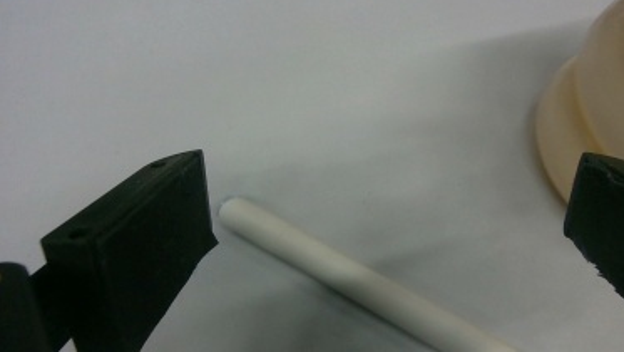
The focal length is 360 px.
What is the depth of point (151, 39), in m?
0.198
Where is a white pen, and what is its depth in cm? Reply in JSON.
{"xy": [358, 279], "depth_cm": 13.8}
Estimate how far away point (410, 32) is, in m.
0.201
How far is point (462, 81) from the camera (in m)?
0.186
